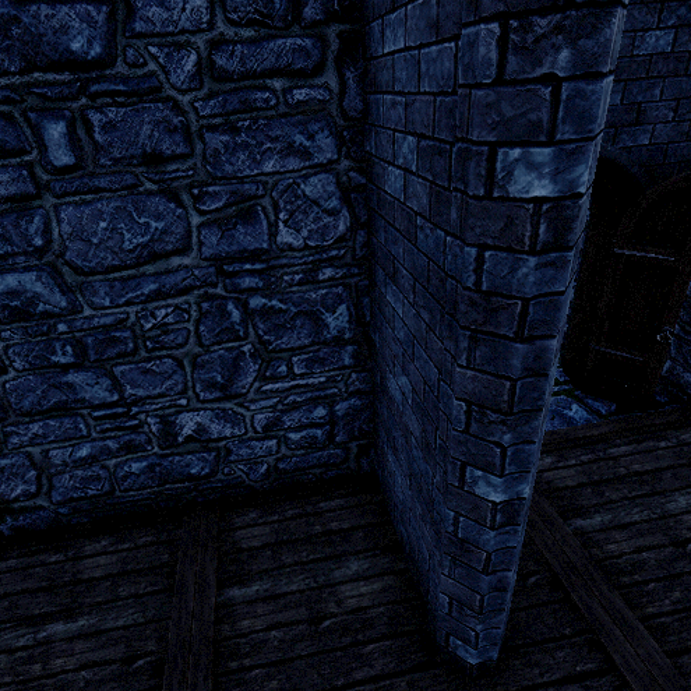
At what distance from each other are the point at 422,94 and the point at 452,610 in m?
2.97

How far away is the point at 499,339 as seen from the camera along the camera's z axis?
6.25 ft

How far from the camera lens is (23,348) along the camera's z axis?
3259 millimetres

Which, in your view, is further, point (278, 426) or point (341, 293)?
point (278, 426)

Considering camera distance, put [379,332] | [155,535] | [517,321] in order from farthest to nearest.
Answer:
[155,535], [379,332], [517,321]

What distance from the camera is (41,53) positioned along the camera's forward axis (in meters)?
2.38

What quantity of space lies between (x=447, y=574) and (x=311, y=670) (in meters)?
1.27

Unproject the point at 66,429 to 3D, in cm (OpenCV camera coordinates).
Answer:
(-239, 71, 370)

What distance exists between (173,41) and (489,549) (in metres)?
3.43

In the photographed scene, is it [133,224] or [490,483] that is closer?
[490,483]

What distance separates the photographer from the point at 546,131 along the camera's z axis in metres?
1.45

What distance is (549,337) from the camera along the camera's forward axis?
1885 millimetres

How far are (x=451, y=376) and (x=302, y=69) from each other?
84.4 inches

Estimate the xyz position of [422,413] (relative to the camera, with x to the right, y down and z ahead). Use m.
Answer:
(0.46, 0.40, 2.82)

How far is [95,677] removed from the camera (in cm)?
320

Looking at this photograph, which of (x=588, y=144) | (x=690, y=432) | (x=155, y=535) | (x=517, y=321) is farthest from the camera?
(x=690, y=432)

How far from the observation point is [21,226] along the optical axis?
283cm

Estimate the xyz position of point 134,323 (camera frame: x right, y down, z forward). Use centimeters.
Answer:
(-165, -18, 335)

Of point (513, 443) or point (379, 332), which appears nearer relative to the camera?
point (513, 443)

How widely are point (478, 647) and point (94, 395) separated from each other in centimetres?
330

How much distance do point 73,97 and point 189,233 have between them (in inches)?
42.4

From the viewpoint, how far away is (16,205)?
2759 millimetres

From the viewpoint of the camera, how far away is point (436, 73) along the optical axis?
1.83 meters
